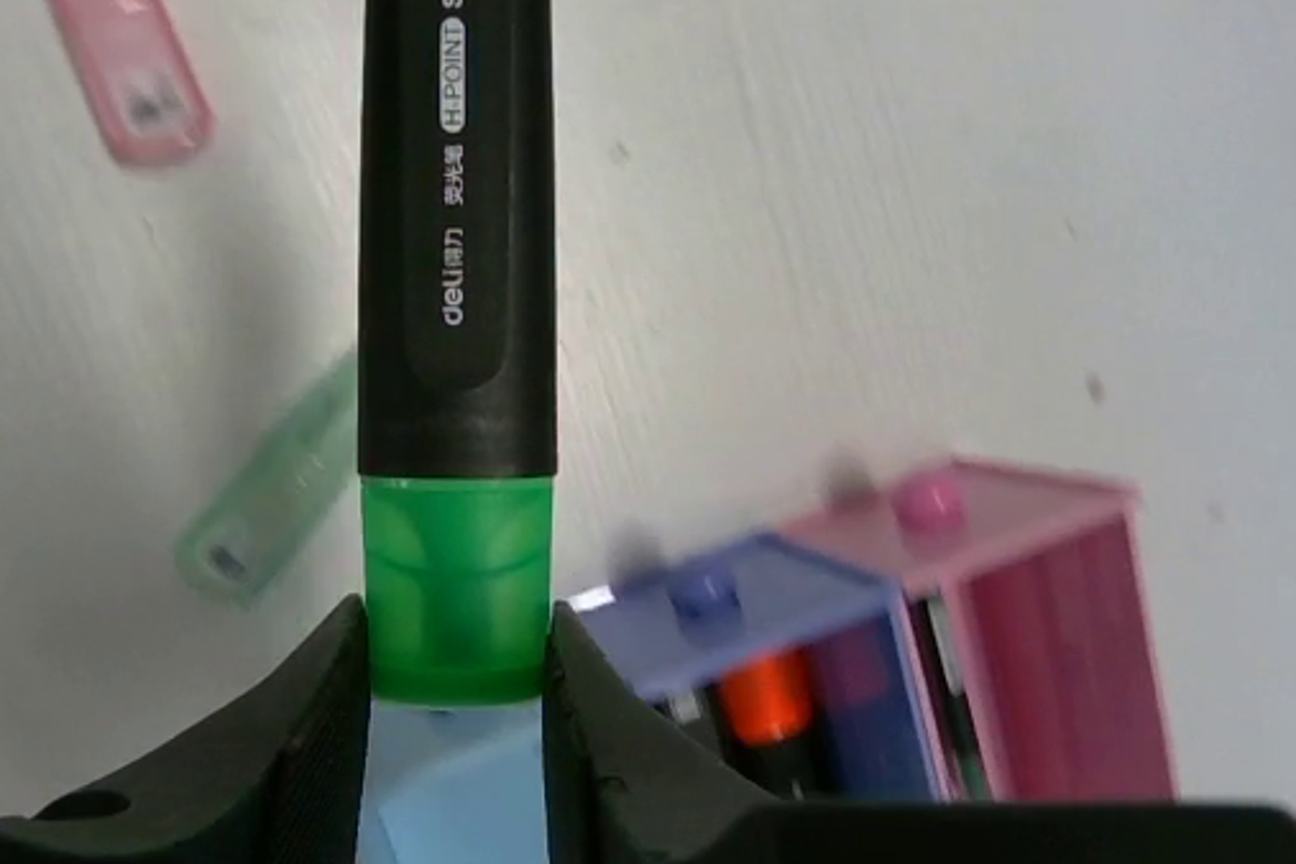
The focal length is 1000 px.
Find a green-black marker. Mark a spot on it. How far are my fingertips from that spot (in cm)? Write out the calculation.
Where the fingertips would meet: at (459, 620), depth: about 14.9 cm
Green-black marker: at (458, 274), depth: about 12.4 cm
Forward = object depth - fingertip depth = 12.4 - 14.9 = -2.5 cm
Right of the fingertips: about 0.1 cm
Down from the fingertips: about -4.5 cm
Total distance = sqrt(forward^2 + right^2 + down^2) = sqrt((-2.5)^2 + 0.1^2 + (-4.5)^2) = 5.1 cm
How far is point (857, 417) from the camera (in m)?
0.323
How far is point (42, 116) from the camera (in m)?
0.258
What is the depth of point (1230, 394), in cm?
35.5
